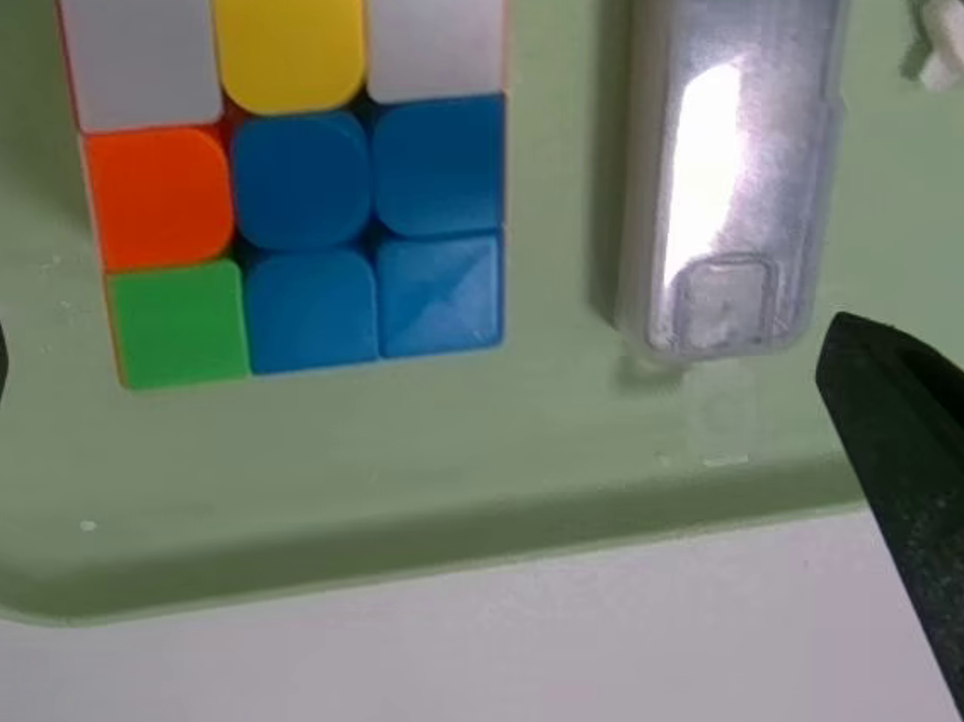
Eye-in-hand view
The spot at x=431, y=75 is 0.058 metres above the work surface.
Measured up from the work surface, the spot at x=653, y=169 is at 0.015 metres.
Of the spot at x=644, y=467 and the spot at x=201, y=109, the spot at x=644, y=467 is lower.
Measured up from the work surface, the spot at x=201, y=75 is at 0.058 metres.
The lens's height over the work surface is 0.197 metres.
